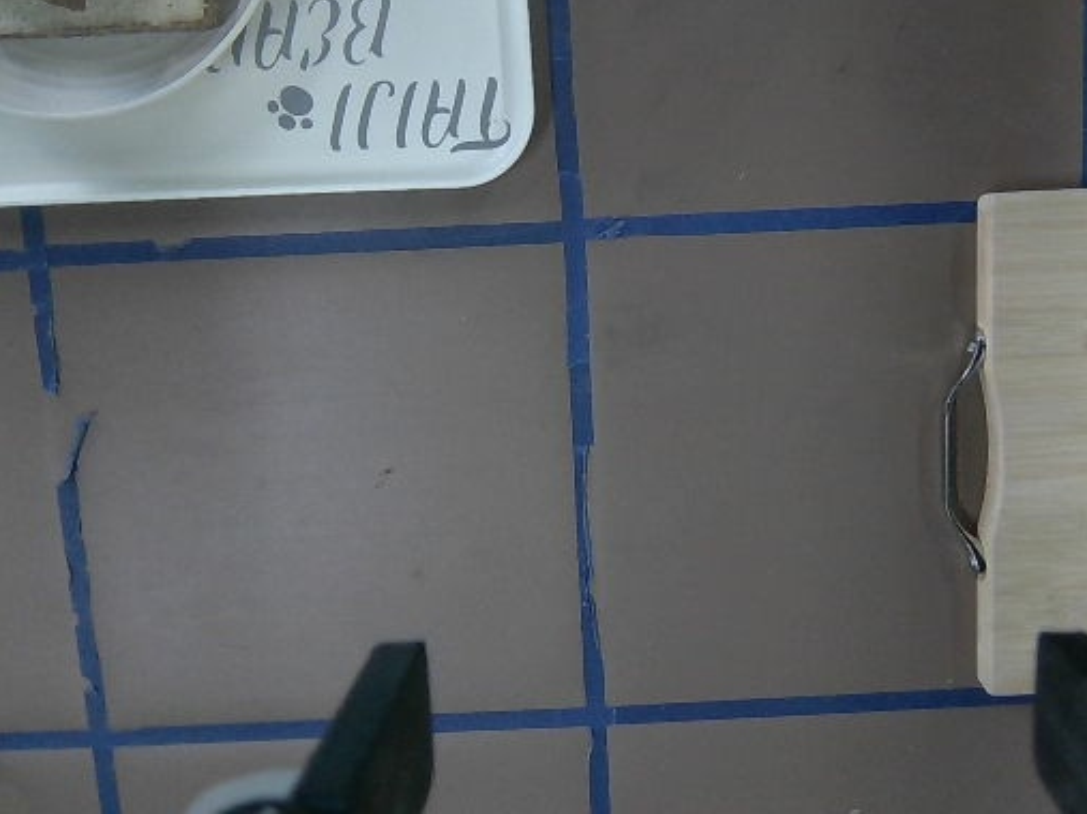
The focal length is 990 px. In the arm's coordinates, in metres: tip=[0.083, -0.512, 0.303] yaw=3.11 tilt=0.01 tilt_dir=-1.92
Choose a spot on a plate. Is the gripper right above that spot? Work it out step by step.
Plate: at (97, 76)
Spot straight below the gripper: (677, 371)
Error right in the image ≈ -0.258 m
Error up in the image ≈ 0.138 m
Image right, in the arm's axes = (cos(yaw), sin(yaw)) = (cos(3.11), sin(3.11)) = (-1.000, 0.032)
Image up, in the arm's axes = (-sin(yaw), cos(yaw)) = (-0.032, -1.000)
Move = error right · image right + error up · image up = -0.258 · (-1.000, 0.032) + 0.138 · (-0.032, -1.000) = (0.254, -0.146) m
Goal = tip + move = (0.083, -0.512) + (0.254, -0.146) = (0.337, -0.658) m
Distance to move = √(0.254² + (-0.146)²) = 0.293 m
Lined up (within 0.02 m)? 0.293 ≥ 0.02, so no
